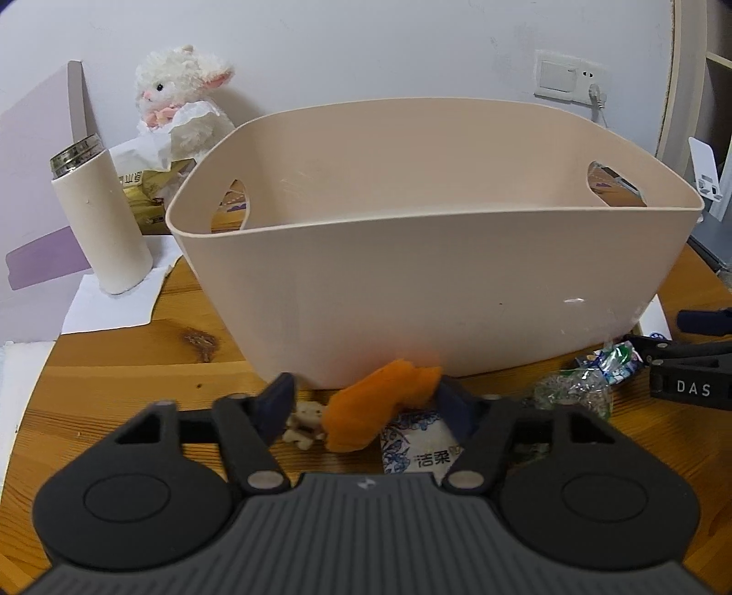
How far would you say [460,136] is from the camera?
0.276 m

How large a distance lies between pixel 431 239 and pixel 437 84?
495 mm

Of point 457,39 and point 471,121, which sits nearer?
point 471,121

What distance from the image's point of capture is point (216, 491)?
2.07 inches

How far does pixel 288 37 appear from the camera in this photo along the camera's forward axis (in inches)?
15.53

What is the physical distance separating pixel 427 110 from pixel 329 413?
0.827 feet

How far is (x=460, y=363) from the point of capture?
0.175m

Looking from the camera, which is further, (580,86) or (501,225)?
(580,86)

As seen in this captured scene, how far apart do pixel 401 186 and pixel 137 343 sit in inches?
10.67

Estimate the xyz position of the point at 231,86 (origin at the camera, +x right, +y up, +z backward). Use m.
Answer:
(-0.216, 0.334, -0.433)

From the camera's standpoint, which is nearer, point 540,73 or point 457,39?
point 457,39

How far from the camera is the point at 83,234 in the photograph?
0.746 ft

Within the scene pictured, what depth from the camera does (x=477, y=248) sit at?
0.114 m

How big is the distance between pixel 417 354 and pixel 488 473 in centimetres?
10.2

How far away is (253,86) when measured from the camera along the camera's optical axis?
0.442 meters

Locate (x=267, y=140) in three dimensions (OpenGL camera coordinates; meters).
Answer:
(-0.083, 0.130, -0.253)

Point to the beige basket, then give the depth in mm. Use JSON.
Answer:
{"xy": [435, 284], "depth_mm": 126}

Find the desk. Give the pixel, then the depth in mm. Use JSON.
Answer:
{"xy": [137, 361], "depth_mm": 218}

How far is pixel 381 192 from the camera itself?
1.006 feet

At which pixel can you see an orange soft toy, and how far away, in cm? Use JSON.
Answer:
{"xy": [379, 407], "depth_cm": 14.2}
